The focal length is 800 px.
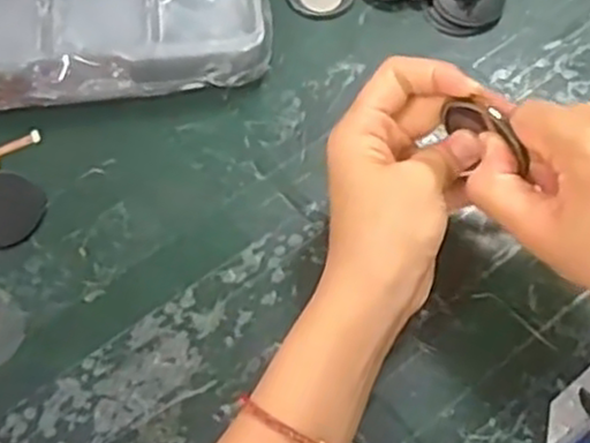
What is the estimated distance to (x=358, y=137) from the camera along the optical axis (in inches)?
13.76

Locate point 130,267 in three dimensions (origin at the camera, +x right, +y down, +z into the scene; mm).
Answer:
(-83, 23, 398)

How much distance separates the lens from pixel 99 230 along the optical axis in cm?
40.4

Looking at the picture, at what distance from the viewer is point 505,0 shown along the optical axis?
0.473 m

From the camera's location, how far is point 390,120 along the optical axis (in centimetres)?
35.6

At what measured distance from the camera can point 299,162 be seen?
0.424 meters

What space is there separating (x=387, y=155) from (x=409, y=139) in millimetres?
26

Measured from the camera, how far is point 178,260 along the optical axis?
399mm

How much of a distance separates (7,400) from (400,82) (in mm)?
231

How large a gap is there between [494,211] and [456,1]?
0.613 ft

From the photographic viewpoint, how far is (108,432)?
14.34 inches

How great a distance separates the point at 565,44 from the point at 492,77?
0.049 meters

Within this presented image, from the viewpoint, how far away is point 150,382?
14.73 inches

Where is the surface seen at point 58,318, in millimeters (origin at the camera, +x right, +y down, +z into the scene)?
(-116, 47, 386)

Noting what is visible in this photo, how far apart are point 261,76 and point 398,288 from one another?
0.158 metres

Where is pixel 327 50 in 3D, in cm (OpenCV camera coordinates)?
(1.8, -9.8, 45.5)

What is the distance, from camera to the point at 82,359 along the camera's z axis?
37.6cm
